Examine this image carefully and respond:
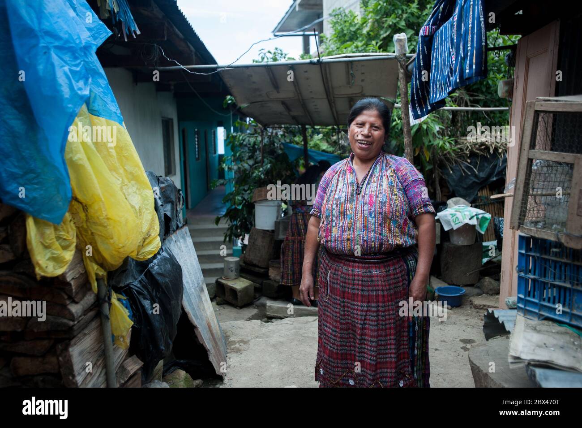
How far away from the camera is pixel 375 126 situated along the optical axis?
2557 mm

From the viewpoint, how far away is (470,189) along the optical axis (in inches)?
292

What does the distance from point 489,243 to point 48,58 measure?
6825mm

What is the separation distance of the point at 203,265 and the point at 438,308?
480 cm

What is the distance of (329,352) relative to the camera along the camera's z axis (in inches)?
103

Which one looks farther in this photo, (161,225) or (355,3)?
(355,3)

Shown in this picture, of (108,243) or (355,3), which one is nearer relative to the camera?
(108,243)

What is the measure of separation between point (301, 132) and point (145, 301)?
20.1 ft

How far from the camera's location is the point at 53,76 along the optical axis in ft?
5.87

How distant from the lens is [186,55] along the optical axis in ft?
21.2

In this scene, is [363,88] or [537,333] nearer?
[537,333]

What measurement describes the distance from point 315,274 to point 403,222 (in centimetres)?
361

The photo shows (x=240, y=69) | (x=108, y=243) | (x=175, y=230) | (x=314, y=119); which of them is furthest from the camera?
(x=314, y=119)

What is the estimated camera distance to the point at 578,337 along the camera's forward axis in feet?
6.63

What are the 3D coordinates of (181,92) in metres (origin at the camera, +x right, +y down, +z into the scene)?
(-2.49, -2.74, 10.02)

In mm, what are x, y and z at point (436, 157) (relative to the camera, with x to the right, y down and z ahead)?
(2442, -945, 7422)

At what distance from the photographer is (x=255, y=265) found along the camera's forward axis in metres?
7.18

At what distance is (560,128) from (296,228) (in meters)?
3.82

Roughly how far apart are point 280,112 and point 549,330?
5.26 metres

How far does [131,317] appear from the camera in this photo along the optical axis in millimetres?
2773

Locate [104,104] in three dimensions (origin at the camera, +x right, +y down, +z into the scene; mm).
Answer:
(-924, -542, 2189)

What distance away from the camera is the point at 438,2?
3.86 meters

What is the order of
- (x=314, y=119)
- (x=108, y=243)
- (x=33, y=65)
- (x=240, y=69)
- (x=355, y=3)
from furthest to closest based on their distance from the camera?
(x=355, y=3)
(x=314, y=119)
(x=240, y=69)
(x=108, y=243)
(x=33, y=65)
